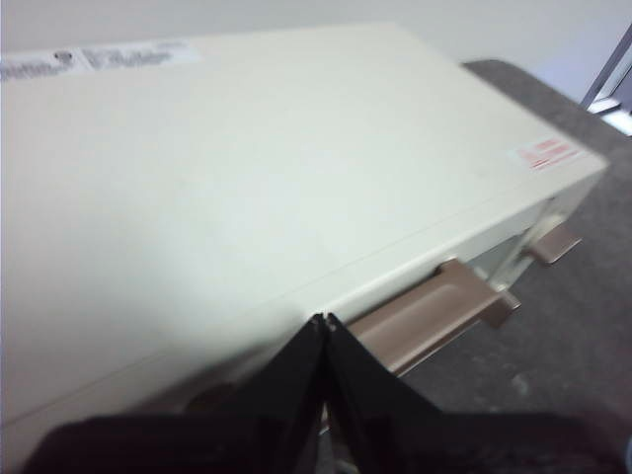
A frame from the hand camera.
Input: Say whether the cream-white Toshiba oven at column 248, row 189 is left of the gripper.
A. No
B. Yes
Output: B
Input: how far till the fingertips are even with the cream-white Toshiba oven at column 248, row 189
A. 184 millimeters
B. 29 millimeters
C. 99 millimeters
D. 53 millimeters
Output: C
